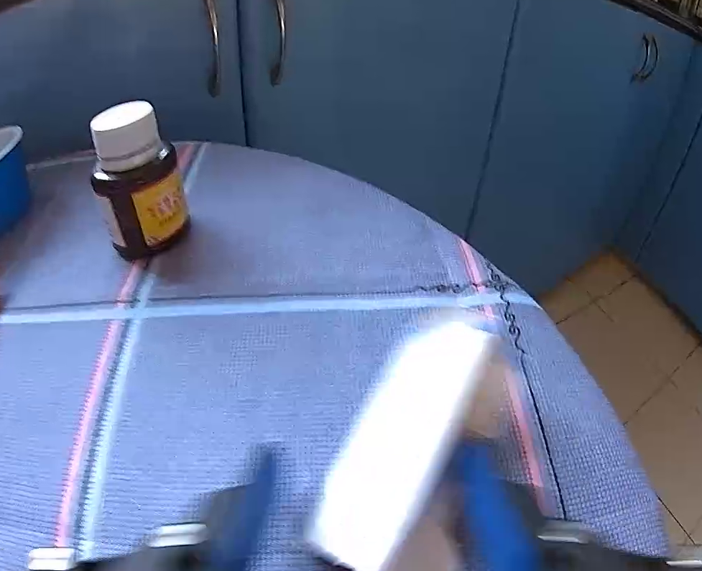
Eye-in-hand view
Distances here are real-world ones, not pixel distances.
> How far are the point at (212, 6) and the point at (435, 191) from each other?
42.3 cm
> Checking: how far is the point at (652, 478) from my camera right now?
70.1 cm
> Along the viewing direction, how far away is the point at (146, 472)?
12.7 cm
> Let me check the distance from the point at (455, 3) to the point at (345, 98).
18.4 cm
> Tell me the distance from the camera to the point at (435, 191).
64.7 cm
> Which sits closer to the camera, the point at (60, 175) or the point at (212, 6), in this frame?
the point at (60, 175)
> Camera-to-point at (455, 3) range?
44.4 cm
